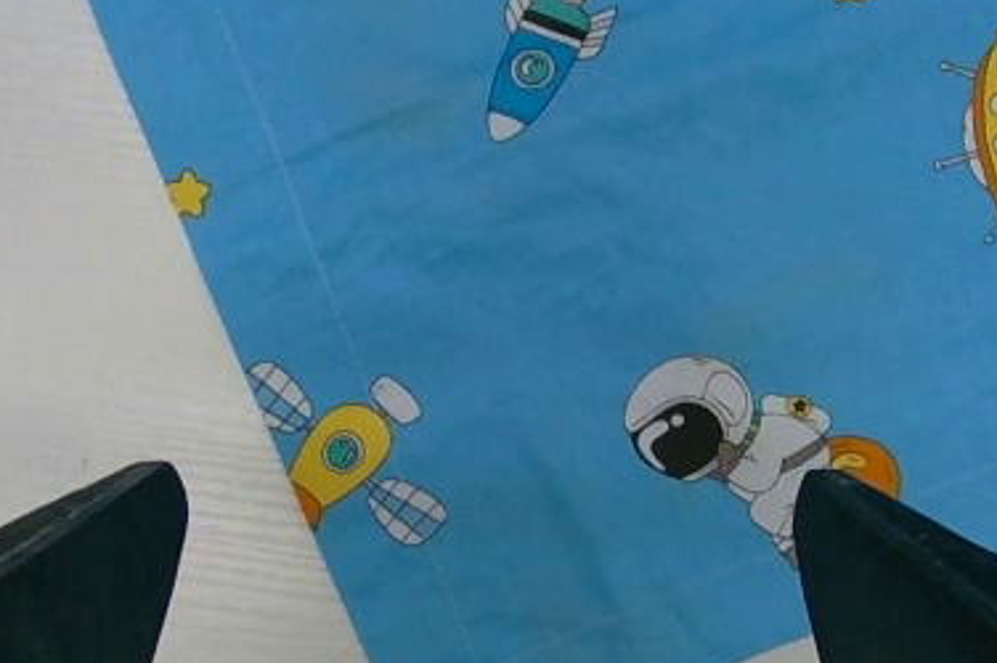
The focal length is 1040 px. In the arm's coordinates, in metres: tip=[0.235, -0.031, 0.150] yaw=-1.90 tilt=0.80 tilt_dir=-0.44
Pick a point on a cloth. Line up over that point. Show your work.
Cloth: pixel (558, 49)
Where the gripper would land: (452, 386)
Gap right in the image ≈ 0.027 m
Gap up in the image ≈ 0.091 m
Image right, in the arm's axes = (cos(yaw), sin(yaw)) = (cos(-1.90), sin(-1.90)) = (-0.323, -0.946)
Image up, in the arm's axes = (-sin(yaw), cos(yaw)) = (0.946, -0.323)
Move = gap right × image right + gap up × image up = 0.027 × (-0.323, -0.946) + 0.091 × (0.946, -0.323) = (0.077, -0.055) m
Goal = tip + move = (0.235, -0.031) + (0.077, -0.055) = (0.312, -0.086) m
Distance to move = √(0.077² + (-0.055)²) = 0.095 m
Lined up before moving (within 0.02 m)? 0.095 ≥ 0.02, so no
